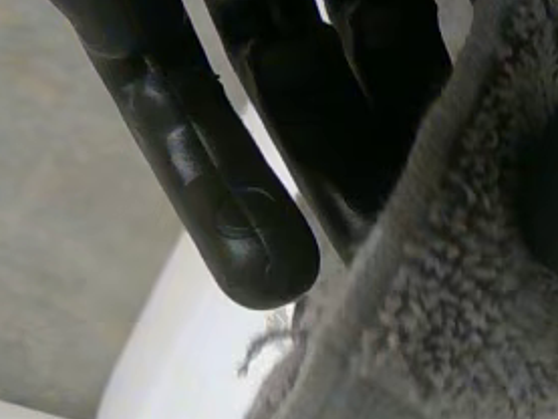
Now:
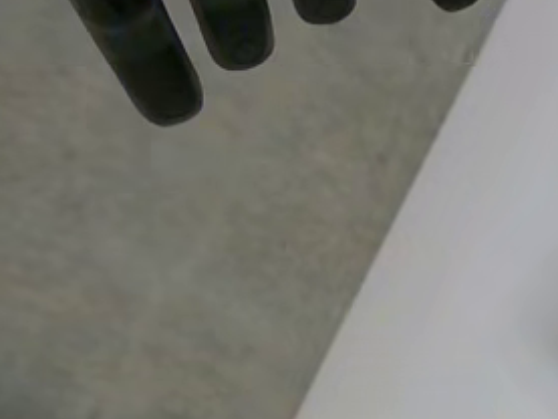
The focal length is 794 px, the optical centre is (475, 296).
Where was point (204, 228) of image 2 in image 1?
[35, 175]
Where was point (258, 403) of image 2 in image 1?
[90, 333]
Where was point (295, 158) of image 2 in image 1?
[119, 115]
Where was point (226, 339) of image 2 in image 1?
[58, 275]
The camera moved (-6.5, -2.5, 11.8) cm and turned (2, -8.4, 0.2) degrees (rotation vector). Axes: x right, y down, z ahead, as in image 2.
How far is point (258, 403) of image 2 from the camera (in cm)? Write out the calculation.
Match in image 1: (90, 333)
Lens distortion: small
Without the rotation = (90, 333) rotated by (-2, 8.4, -0.2) degrees = (225, 359)
Disparity in y = 359 - 403 = -44 px
Pixels from centre = 359 - 296 = 63 px
Depth = (focal length * move down - pixels from centre * move ahead) / disparity = (794 * (-2.5) - 63 * 11.8) / (-44) = (-1985 - 743.4) / (-44) = -2728.4 / (-44) = 62.0 cm
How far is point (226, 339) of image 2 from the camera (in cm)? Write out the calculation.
Match in image 1: (58, 275)
Lens distortion: small
Without the rotation = (58, 275) rotated by (-2, 8.4, -0.2) degrees = (197, 304)
Disparity in y = 304 - 339 = -35 px
Pixels from centre = 304 - 296 = 8 px
Depth = (focal length * move down - pixels from centre * move ahead) / disparity = (794 * (-2.5) - 8 * 11.8) / (-35) = (-1985 - 94.4) / (-35) = -2079.4 / (-35) = 59.4 cm
